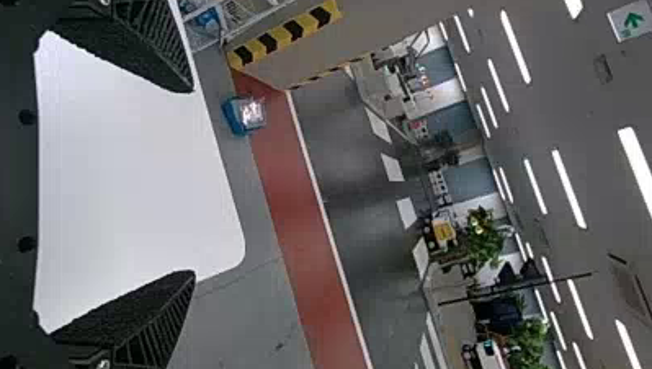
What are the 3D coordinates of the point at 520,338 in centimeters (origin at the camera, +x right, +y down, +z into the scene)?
(549.4, 436.6, 985.3)

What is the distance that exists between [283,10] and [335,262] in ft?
6.32

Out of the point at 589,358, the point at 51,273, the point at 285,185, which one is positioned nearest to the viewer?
the point at 51,273

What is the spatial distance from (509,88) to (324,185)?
558.8 centimetres

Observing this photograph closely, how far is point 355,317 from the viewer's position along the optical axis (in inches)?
116.97

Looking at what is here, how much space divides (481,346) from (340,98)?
5.69 meters

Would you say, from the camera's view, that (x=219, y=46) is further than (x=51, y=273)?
Yes

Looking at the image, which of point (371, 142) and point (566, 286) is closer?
point (371, 142)

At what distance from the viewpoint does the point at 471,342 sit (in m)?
8.29

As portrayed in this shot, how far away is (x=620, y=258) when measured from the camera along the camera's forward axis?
4382mm

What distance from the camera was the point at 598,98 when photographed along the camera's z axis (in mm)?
3563

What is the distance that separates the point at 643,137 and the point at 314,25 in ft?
9.92

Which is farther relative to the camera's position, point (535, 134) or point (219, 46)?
point (535, 134)

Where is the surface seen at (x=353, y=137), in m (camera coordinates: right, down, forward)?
(0.397, -0.662, 5.032)

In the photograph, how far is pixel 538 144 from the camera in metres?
6.36

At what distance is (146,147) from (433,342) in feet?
19.50

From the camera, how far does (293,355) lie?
1.98 m

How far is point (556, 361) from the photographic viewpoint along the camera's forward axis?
968.3 cm

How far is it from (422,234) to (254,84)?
619.7 cm

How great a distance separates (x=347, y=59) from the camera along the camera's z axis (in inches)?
110.08

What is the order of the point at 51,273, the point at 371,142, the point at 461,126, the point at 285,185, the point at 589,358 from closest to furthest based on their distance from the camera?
the point at 51,273 → the point at 285,185 → the point at 371,142 → the point at 589,358 → the point at 461,126

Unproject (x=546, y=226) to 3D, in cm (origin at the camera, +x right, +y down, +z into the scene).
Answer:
(498.6, 94.3, 784.6)

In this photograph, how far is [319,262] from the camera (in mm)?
2678
